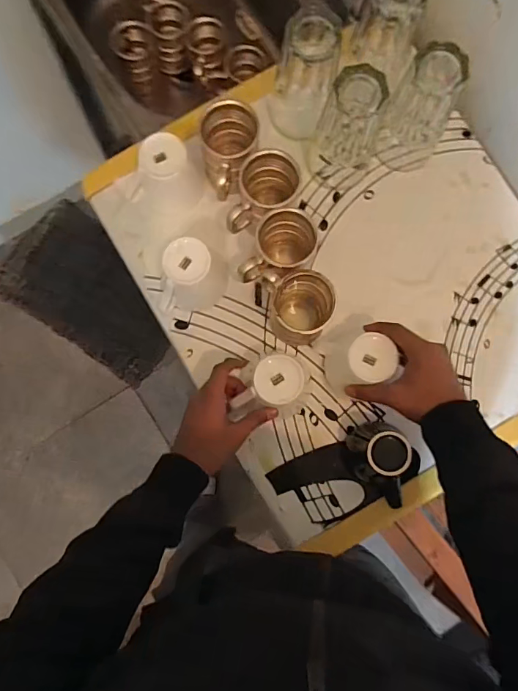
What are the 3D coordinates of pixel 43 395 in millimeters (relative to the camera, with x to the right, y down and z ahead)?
(-734, 181, 1498)

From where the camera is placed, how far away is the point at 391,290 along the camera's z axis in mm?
636

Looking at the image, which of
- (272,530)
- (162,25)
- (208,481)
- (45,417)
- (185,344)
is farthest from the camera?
(45,417)

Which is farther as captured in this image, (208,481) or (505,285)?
(505,285)

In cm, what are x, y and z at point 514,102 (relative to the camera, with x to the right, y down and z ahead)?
(35.2, -32.8, 67.2)

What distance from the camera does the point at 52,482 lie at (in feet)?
4.473

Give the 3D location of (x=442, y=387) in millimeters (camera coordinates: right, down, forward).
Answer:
(202, 51, 499)

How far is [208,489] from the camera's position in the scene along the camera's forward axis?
19.48 inches

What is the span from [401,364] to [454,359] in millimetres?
123

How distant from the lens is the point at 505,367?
0.615 meters

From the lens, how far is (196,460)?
497 mm

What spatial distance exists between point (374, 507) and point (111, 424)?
3.415 feet

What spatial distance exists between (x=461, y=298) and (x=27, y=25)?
52.24 inches

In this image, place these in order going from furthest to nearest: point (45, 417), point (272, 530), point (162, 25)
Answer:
point (45, 417), point (162, 25), point (272, 530)

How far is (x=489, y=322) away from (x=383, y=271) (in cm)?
15.8

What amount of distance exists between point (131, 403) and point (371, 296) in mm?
1000

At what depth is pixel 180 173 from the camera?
24.34 inches

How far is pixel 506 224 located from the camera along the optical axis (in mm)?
657

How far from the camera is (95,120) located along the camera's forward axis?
1205 mm

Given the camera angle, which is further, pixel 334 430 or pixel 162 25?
pixel 162 25

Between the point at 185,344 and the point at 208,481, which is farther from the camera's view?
the point at 185,344

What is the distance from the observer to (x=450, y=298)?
2.063 feet

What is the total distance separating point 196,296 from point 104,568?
1.180 ft
